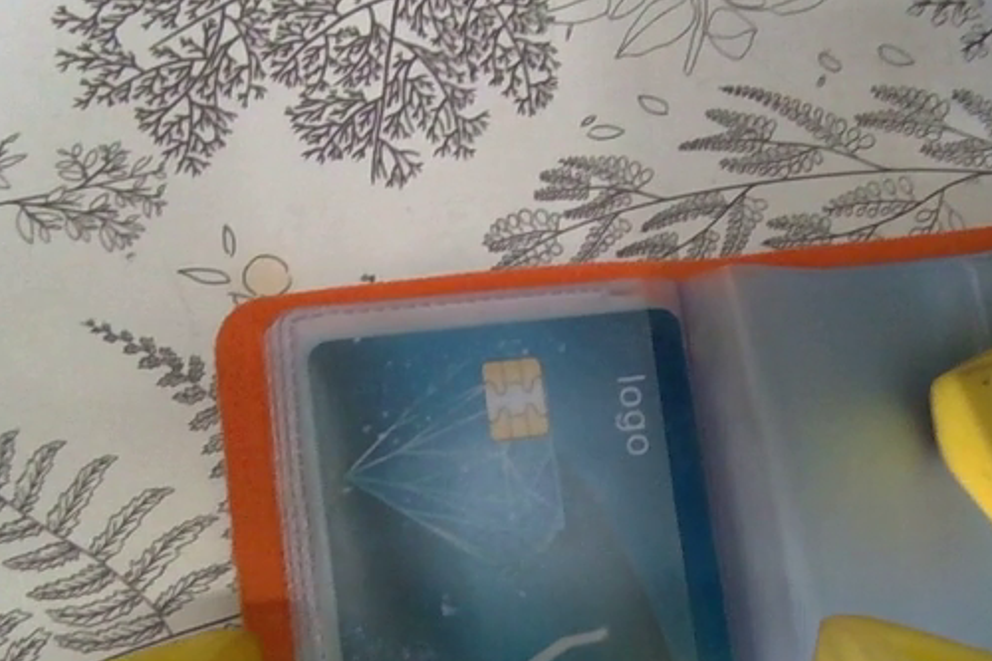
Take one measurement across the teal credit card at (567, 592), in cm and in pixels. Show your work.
True size ≈ 5.6 cm
Edge pixels: (335, 614), (717, 578)
Size in pixels = √((717 − 335)² + (614 − 578)²) = 384 px
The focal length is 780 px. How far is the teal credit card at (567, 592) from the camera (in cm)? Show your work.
Depth = focal length × true size / size in pixels = 780 × 5.6 / 384 = 11.4 cm
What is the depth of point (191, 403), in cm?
12.1
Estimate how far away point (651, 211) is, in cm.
13.3
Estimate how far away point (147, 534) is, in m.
0.12
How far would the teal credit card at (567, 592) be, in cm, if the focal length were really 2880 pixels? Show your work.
Depth = focal length × true size / size in pixels = 2880 × 5.6 / 384 = 42.0 cm
